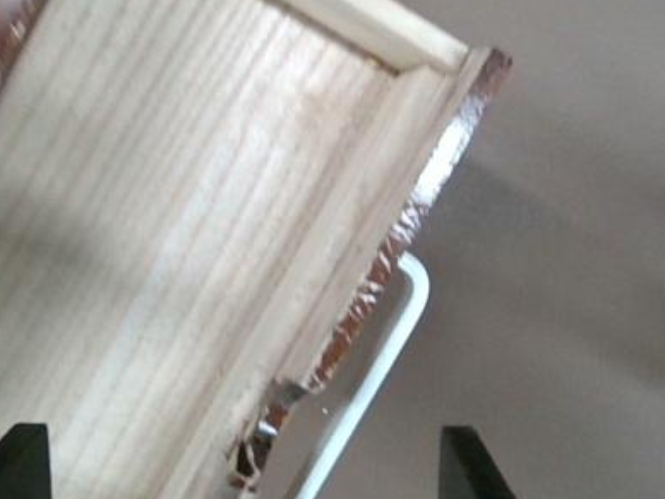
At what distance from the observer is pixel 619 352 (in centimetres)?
46.2

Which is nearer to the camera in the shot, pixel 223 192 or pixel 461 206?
pixel 223 192

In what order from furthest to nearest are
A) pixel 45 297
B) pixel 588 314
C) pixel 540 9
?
pixel 588 314, pixel 540 9, pixel 45 297

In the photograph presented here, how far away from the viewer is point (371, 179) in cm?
26.5

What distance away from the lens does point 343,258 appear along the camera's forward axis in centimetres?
26.1

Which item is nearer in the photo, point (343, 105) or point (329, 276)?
point (329, 276)

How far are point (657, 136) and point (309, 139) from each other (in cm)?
26.8

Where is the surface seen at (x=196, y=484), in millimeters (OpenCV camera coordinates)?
(-55, 95, 270)

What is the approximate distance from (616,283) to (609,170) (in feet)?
0.247

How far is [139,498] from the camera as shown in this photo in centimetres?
31.0

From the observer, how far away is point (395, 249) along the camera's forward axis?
0.788ft

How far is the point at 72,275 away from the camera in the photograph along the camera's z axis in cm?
28.9

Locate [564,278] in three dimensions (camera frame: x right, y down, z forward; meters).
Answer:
(0.152, 0.019, 0.449)

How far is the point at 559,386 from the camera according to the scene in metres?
0.460

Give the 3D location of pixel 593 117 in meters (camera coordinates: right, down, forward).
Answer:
(0.168, -0.086, 0.435)

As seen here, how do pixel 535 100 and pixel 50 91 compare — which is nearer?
pixel 50 91

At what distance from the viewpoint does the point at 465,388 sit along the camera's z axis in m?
0.451

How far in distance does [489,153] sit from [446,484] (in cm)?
31.1

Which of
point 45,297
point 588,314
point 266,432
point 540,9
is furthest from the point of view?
point 588,314

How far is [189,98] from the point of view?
28.4 centimetres

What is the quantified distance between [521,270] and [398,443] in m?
0.140

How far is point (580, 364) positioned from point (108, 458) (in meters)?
0.310

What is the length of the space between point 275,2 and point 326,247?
0.360ft
